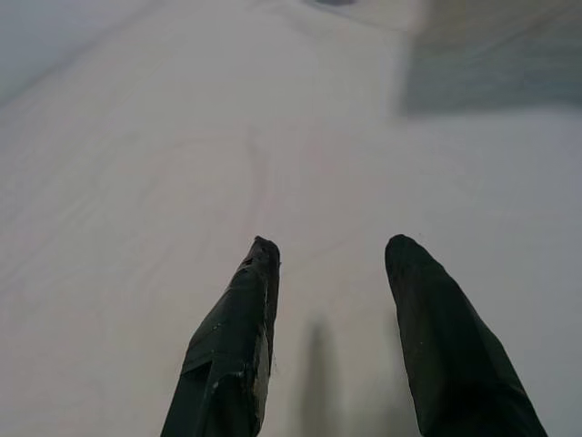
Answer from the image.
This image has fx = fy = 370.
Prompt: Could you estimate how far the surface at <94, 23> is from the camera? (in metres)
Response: 0.82 m.

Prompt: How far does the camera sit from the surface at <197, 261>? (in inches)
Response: 10 in.

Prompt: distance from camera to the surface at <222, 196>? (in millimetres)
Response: 290 mm.

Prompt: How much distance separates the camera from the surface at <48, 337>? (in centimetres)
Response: 27 cm.

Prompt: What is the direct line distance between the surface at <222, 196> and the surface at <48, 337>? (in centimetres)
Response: 17 cm.

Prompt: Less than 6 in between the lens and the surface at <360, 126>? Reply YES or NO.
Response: NO.

